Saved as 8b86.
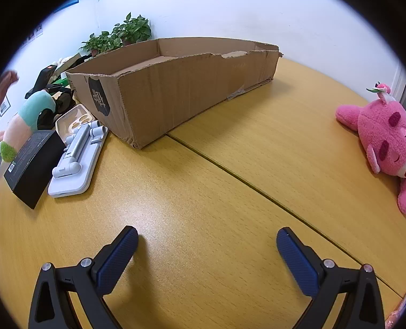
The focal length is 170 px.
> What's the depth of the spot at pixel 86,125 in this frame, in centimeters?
About 17.3 centimeters
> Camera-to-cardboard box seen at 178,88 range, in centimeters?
About 15.4 centimeters
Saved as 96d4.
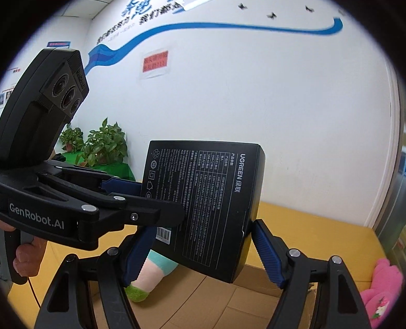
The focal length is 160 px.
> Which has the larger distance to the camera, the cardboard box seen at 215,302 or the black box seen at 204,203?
The cardboard box
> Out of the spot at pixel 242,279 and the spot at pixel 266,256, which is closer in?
The spot at pixel 266,256
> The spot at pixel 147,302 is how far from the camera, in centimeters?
About 23.5 centimeters
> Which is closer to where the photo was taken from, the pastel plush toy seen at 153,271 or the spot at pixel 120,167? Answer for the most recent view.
The pastel plush toy seen at 153,271
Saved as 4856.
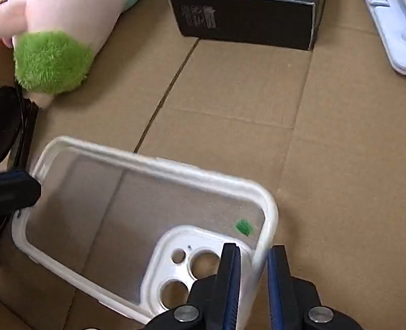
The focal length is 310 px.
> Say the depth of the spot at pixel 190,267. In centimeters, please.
About 14.5 centimeters
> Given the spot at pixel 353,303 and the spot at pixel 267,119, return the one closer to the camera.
The spot at pixel 353,303
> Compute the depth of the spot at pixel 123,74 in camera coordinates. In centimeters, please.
About 22.8 centimeters
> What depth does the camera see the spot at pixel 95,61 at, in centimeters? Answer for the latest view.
About 24.5 centimeters
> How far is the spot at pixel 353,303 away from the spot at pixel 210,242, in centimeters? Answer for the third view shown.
About 7.5 centimeters
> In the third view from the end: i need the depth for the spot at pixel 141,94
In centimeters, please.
About 12.5 centimeters
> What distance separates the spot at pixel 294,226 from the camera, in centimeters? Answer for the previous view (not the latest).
About 54.0 centimeters
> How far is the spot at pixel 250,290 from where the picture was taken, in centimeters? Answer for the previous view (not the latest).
About 28.1 centimeters
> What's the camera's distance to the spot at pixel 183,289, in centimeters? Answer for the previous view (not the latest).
About 28.7 centimeters
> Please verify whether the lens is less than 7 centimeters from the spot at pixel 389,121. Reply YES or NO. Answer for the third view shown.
NO
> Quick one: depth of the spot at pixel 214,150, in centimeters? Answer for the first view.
About 16.6 centimeters
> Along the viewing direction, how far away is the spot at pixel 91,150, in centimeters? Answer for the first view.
About 15.6 centimeters
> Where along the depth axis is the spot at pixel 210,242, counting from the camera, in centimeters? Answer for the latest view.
About 14.5 centimeters
